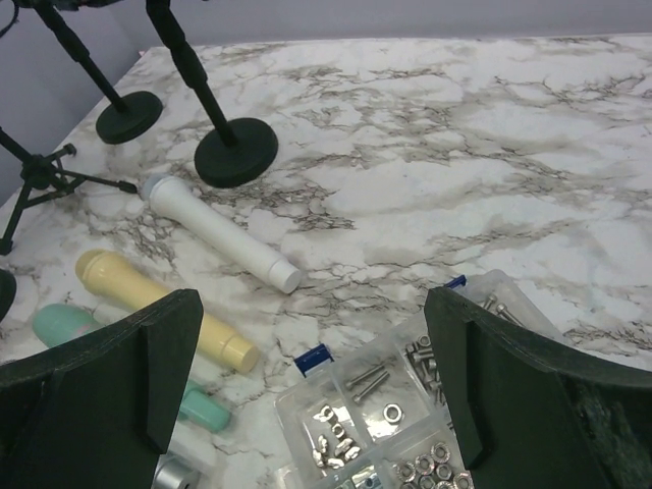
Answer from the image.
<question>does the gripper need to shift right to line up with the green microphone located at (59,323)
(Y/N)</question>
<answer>N</answer>
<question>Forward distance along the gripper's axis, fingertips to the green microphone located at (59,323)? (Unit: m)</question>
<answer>Looks like 0.110 meters.</answer>
